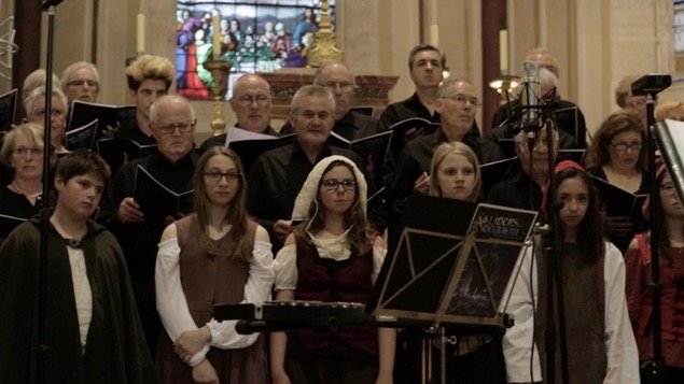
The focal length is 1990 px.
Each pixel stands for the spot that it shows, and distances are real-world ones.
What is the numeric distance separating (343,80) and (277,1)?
7454mm

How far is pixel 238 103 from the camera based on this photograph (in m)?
9.58

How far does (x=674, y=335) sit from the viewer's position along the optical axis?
7787 mm

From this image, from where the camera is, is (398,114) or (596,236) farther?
(398,114)

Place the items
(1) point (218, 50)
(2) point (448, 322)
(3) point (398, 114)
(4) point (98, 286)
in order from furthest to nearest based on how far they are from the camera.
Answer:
(1) point (218, 50)
(3) point (398, 114)
(4) point (98, 286)
(2) point (448, 322)

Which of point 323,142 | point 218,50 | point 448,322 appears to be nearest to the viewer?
point 448,322

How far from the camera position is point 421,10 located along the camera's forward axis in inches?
639

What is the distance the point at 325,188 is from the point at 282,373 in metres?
0.80

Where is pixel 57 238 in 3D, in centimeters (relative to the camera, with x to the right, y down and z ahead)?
(-104, 17, 726)

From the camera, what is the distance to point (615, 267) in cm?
775

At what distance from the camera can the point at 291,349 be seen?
7.59 metres

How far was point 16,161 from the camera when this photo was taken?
27.3 feet

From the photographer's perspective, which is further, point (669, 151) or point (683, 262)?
point (683, 262)

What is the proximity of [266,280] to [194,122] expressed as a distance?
1380 mm

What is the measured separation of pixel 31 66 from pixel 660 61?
17.6 ft

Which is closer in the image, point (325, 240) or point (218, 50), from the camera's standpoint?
point (325, 240)

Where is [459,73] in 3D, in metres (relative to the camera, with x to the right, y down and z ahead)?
(0.95, -0.95, 16.00)

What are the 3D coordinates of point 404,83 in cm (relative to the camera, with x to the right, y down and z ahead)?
(49, -86, 1572)

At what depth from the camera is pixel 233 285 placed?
7608 millimetres

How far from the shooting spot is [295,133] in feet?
29.3

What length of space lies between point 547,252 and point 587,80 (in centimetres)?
922

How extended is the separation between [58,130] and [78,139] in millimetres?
95

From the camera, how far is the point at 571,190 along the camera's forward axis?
789 cm
